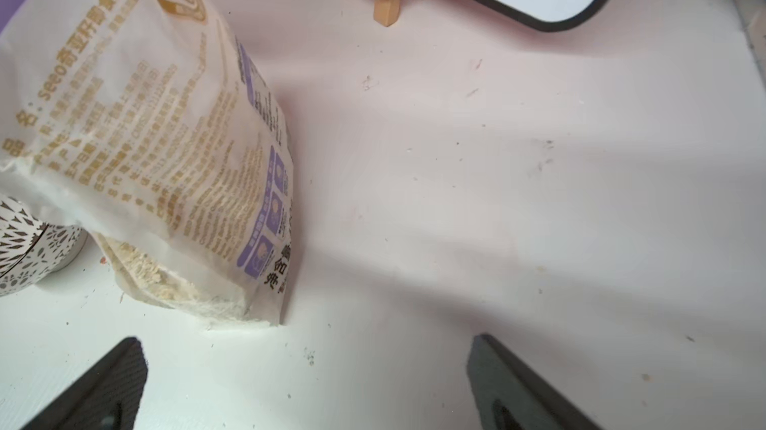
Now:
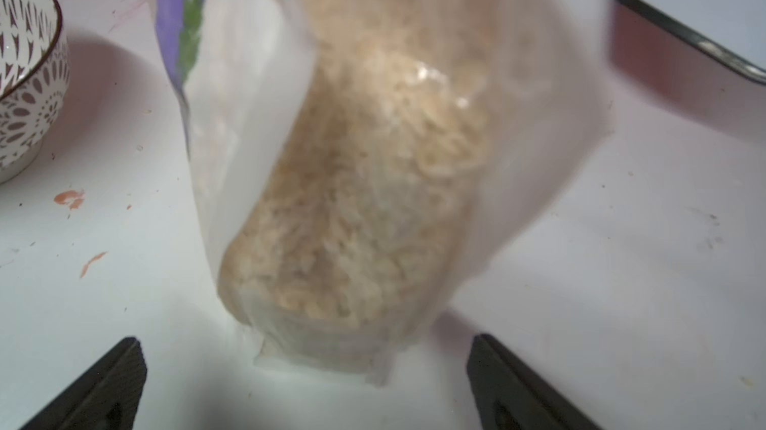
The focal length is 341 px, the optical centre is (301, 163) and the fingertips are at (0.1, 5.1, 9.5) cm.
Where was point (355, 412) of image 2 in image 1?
[269, 343]
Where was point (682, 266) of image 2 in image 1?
[512, 191]
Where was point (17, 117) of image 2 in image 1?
[59, 229]
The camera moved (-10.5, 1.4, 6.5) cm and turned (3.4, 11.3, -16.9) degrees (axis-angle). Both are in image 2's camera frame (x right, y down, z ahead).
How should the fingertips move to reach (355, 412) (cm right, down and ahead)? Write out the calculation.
In image 1: (269, 343)
Lens distortion: small
Corrected for the turn = (269, 343) rotated by (-3.4, -11.3, 16.9) degrees = (138, 351)
Shift in x = 138 - 355 = -217 px
Pixels from centre = 138 - 301 = -163 px
Depth = (focal length * move right - pixels from centre * move ahead) / shift = (341 * (-10.5) - (-163) * 6.5) / (-217) = (-3580.5 - (-1059.5)) / (-217) = -2521 / (-217) = 11.6 cm
Right of the camera ~ 1.9 cm
Down from the camera ~ 7.9 cm
From the fingertips = (right, down, depth) - fingertips = (1.9, 7.9, 11.6) - (0.1, 5.1, 9.5) = (1.8, 2.8, 2.1) cm
Would the fingertips close on that exact spot? no
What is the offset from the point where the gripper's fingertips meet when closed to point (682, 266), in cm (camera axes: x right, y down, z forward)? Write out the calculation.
In image 1: (512, 191)
Lens distortion: small
Corrected for the turn = (512, 191) rotated by (-3.4, -11.3, 16.9) degrees = (413, 254)
Shift in x = 413 - 682 = -269 px
Pixels from centre = 413 - 301 = 112 px
Depth = (focal length * move right - pixels from centre * move ahead) / shift = (341 * (-10.5) - 112 * 6.5) / (-269) = (-3580.5 - 728) / (-269) = -4308.5 / (-269) = 16.0 cm
Right of the camera ~ 17.9 cm
Down from the camera ~ 4.5 cm
From the fingertips = (right, down, depth) - fingertips = (17.9, 4.5, 16.0) - (0.1, 5.1, 9.5) = (17.8, -0.6, 6.5) cm
Would the fingertips close on that exact spot? no
